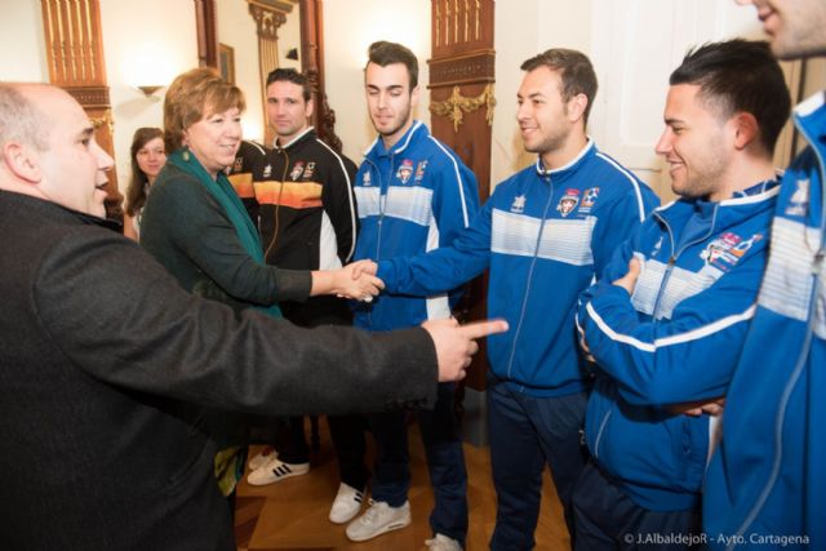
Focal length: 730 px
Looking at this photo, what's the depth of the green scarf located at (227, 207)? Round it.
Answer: 6 feet
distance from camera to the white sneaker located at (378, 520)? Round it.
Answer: 8 feet
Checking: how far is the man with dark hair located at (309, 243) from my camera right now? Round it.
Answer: 9 feet
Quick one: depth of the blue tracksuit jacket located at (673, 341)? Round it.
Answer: 5 feet
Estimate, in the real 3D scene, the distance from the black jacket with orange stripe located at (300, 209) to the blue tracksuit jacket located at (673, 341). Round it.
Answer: 5 feet
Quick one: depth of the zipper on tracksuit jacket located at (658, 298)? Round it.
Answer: 5 feet
